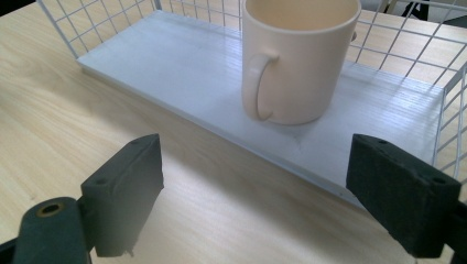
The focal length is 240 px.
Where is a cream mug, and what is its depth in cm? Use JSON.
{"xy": [297, 58], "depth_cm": 15.5}
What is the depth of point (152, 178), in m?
0.09
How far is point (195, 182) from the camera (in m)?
0.20
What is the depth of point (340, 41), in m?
0.15
